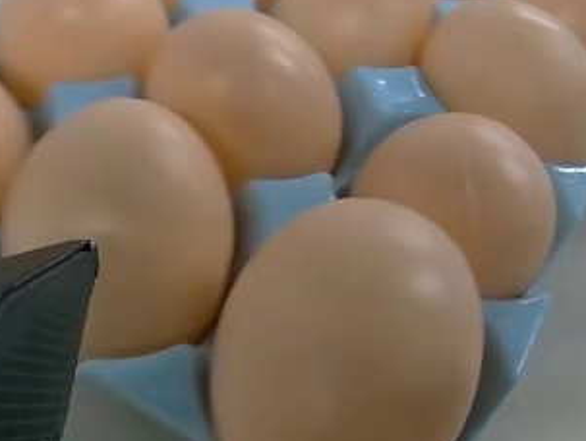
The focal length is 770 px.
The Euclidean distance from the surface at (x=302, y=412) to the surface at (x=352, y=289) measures 1.7cm.
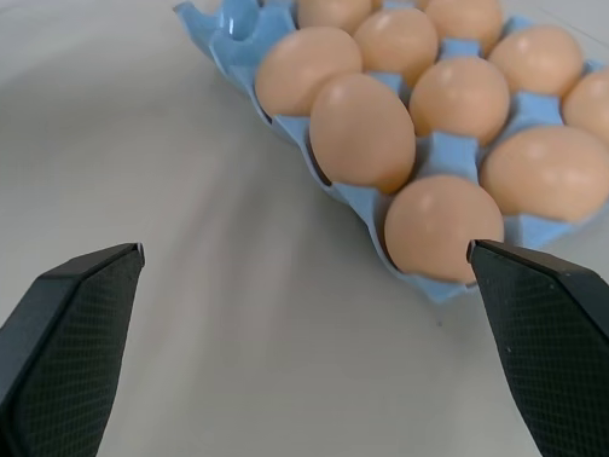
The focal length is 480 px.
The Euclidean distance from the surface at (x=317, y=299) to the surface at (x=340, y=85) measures 8.7cm.
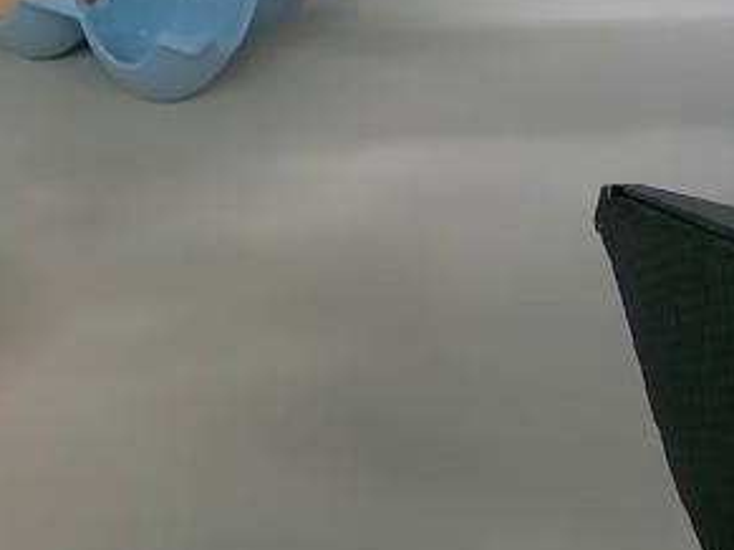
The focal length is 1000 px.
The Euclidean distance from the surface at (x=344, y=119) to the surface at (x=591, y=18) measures 11.5cm.
